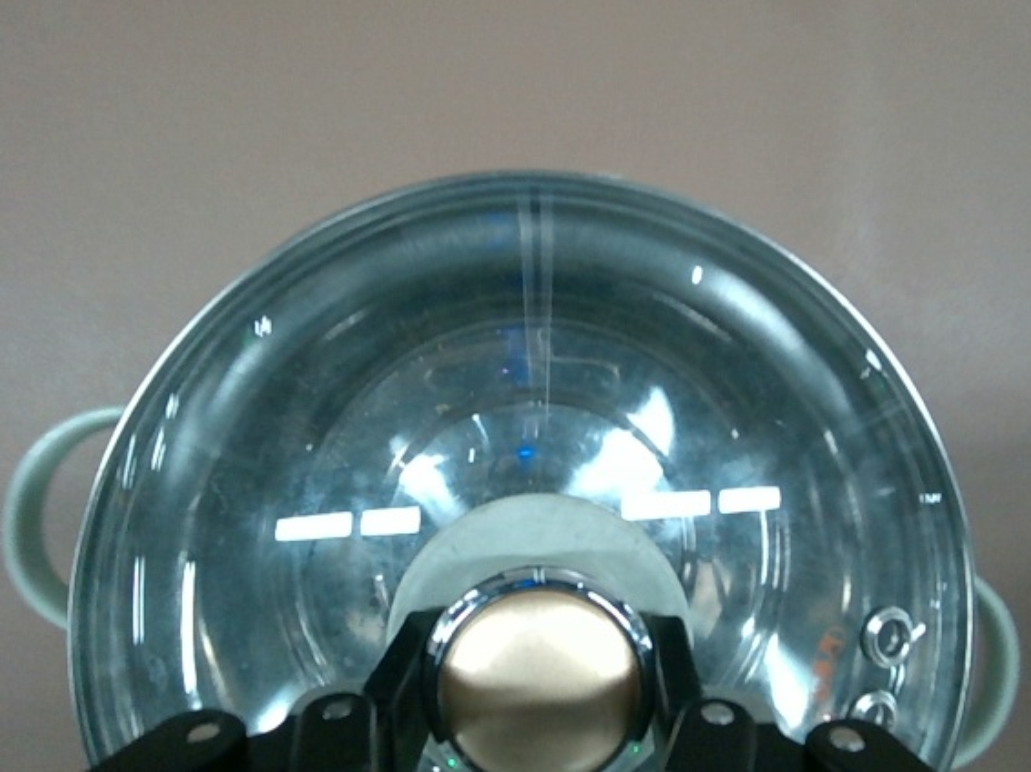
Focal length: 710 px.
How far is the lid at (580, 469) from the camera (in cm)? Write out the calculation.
Real size ≈ 22.8 cm
Opposite edges: (104, 463), (949, 474)
Size in the image = √((949 - 104)² + (474 - 463)²) = 845 px
Distance = focal length · real size / size in the image = 710 · 22.8 / 845 = 19.2 cm
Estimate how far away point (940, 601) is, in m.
0.19
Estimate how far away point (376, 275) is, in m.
0.20
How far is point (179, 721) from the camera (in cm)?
10.7
